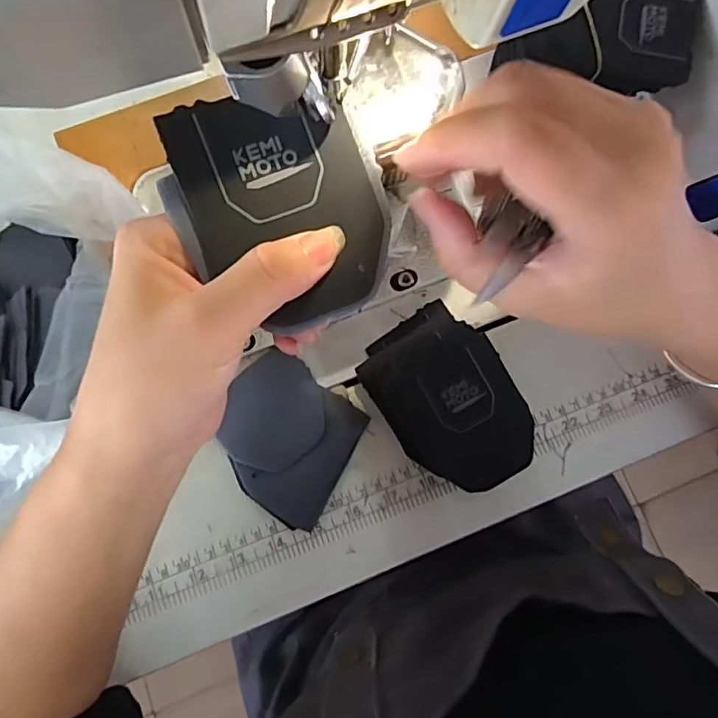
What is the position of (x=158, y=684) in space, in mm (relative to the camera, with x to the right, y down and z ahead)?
(-360, 585, 1004)

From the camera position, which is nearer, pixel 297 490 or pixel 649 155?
pixel 649 155

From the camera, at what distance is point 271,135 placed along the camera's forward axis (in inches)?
7.48

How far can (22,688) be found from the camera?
9.18 inches

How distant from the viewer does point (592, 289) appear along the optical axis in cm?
17.5

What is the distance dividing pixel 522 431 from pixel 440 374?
0.189 ft

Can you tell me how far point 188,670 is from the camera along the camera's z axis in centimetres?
102.7

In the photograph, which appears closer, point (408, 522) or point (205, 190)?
point (205, 190)

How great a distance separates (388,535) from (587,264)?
0.757ft

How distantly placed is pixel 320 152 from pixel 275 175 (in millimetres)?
18

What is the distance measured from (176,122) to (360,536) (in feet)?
0.838

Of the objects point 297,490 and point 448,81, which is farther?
point 297,490

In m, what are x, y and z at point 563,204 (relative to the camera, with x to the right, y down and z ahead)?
(0.057, -0.043, 0.153)

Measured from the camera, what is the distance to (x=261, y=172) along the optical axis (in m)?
0.190

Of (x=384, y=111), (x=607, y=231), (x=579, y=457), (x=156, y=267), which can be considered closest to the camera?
(x=607, y=231)

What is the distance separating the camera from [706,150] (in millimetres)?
364

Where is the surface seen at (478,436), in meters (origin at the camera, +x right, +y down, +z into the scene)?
(0.069, 0.044, 0.315)

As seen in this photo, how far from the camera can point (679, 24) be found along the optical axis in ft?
1.018

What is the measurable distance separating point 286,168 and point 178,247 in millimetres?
46

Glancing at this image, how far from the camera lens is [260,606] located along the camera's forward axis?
0.335m

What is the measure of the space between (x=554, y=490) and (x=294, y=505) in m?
0.166

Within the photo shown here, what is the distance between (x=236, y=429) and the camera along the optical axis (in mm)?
343

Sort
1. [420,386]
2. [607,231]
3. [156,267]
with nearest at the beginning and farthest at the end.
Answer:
1. [607,231]
2. [156,267]
3. [420,386]
